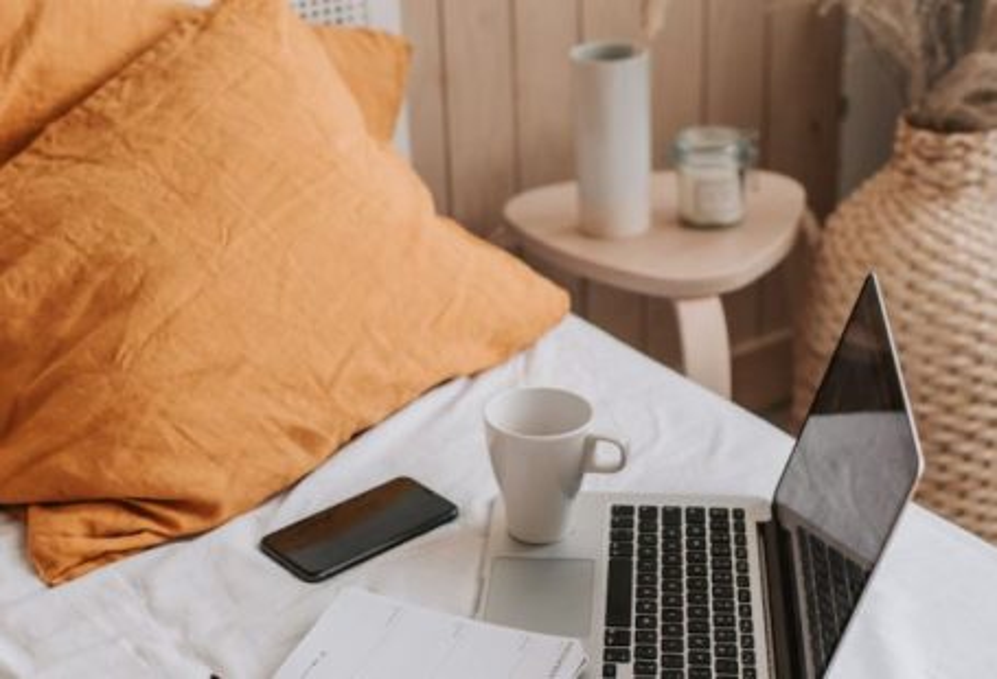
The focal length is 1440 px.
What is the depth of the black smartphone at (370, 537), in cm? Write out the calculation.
Opposite edges: (278, 565), (439, 493)
True size across the line of sight ≈ 14.7 cm
Apparent size = √((439 − 278)² + (565 − 493)²) = 176 px
Depth = focal length × true size ÷ apparent size = 1440 × 14.7 ÷ 176 = 120.3 cm
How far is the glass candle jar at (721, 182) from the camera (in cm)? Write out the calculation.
Opposite edges: (716, 125), (716, 227)
True size across the line of sight ≈ 13.1 cm
Apparent size = 227 − 125 = 102 px
Depth = focal length × true size ÷ apparent size = 1440 × 13.1 ÷ 102 = 184.9 cm
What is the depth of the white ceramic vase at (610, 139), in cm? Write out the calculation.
Opposite edges: (609, 41), (612, 238)
True size across the line of sight ≈ 24.5 cm
Apparent size = √((612 − 609)² + (238 − 41)²) = 197 px
Depth = focal length × true size ÷ apparent size = 1440 × 24.5 ÷ 197 = 179.1 cm
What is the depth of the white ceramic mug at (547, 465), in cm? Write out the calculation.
Opposite edges: (551, 387), (551, 544)
True size across the line of sight ≈ 12.7 cm
Apparent size = 544 − 387 = 157 px
Depth = focal length × true size ÷ apparent size = 1440 × 12.7 ÷ 157 = 116.5 cm
